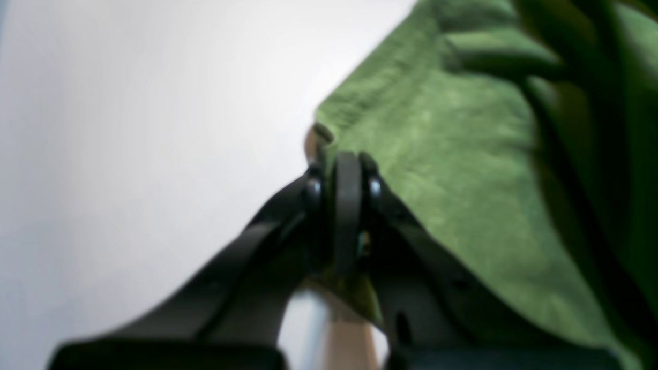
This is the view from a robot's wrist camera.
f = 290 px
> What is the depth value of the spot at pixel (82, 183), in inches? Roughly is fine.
5
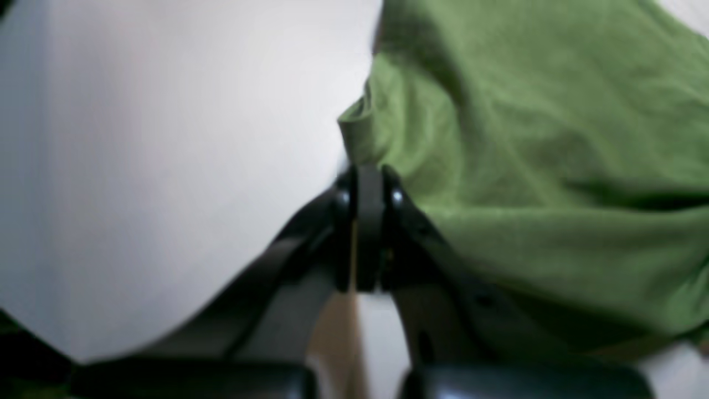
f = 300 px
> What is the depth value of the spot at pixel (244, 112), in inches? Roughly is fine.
7
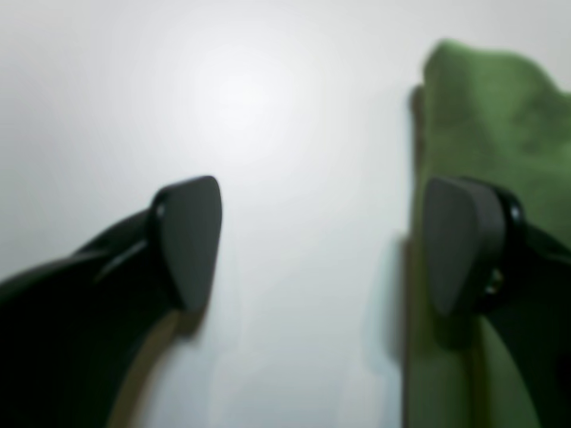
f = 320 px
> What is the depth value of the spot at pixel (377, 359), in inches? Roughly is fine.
4
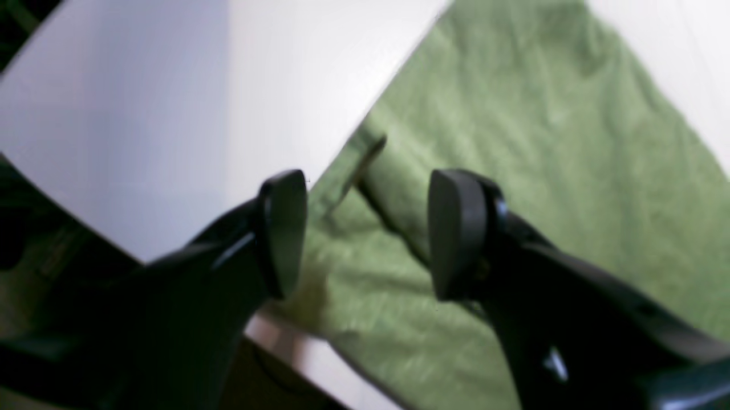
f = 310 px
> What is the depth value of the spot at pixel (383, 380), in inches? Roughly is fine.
8
